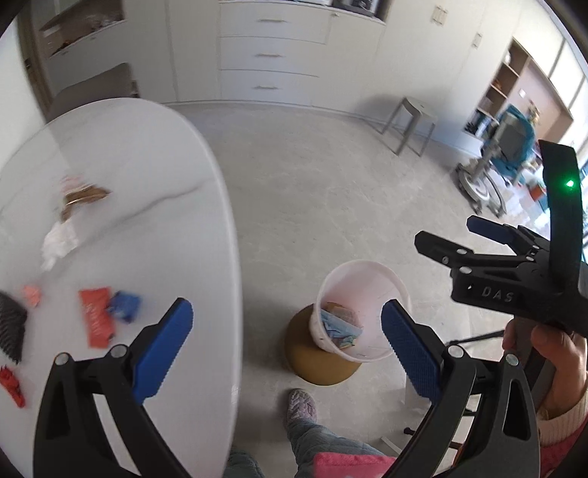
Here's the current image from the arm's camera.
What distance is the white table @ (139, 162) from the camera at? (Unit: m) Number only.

0.347

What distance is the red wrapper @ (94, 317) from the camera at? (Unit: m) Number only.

0.193

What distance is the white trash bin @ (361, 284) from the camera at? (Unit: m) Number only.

0.648

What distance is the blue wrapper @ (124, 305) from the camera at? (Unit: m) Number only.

0.201

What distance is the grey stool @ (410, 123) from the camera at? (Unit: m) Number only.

1.490

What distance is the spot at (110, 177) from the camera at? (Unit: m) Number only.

0.323

